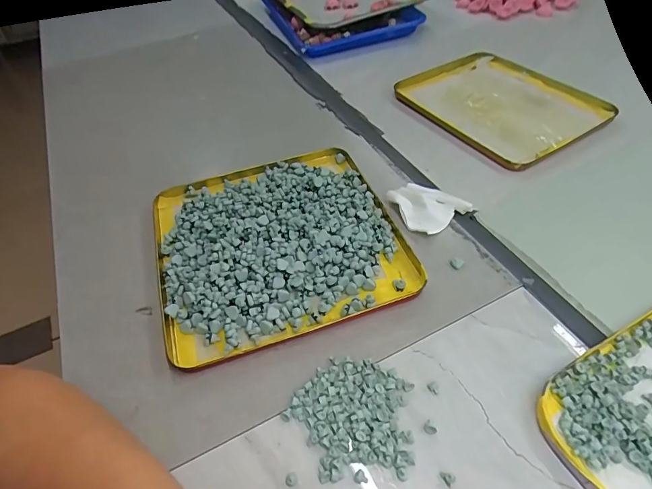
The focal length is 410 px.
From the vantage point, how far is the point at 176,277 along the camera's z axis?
15.61 inches

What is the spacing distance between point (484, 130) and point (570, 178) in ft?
0.41

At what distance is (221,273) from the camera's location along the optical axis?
1.246 ft

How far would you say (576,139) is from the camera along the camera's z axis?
516mm

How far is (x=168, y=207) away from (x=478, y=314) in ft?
1.20

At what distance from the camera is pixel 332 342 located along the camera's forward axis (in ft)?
1.14

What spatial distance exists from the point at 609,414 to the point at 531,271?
14.0 centimetres

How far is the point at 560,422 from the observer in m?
0.29

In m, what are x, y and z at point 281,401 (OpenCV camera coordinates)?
(-0.035, 0.123, 0.318)

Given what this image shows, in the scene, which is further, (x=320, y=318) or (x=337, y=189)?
(x=337, y=189)

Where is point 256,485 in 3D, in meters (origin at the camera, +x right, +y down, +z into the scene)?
(-0.048, 0.168, 0.283)

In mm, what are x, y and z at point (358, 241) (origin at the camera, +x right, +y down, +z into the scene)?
(33, -3, 410)

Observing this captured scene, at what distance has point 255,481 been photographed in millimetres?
285

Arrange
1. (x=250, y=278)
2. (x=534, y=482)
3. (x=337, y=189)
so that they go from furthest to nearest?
(x=337, y=189) > (x=250, y=278) > (x=534, y=482)

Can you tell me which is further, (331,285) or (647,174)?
(647,174)

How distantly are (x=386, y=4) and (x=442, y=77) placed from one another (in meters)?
0.22

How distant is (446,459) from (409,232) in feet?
0.71

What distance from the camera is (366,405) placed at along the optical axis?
307 mm

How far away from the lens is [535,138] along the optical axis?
1.727 ft

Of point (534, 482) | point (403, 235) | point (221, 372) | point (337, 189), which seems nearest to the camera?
point (534, 482)

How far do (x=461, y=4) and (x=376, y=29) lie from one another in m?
0.22

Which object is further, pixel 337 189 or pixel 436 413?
pixel 337 189

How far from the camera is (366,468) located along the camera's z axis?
0.28m
